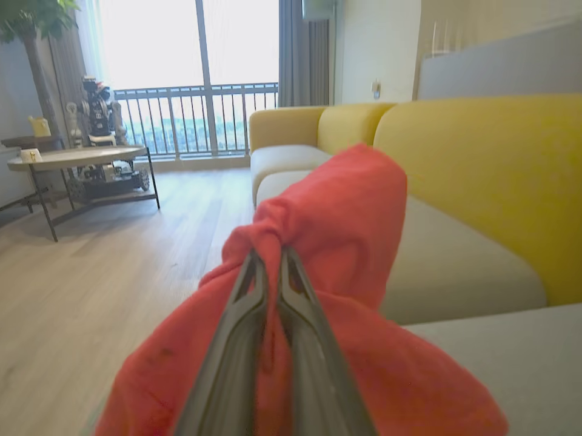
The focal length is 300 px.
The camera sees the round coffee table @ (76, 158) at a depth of 1.4 m.
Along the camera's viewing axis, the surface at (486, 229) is 0.8 m out.
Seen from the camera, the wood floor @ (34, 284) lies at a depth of 1.1 m.
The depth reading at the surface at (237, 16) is 2.8 m.
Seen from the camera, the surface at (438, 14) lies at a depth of 1.4 m.
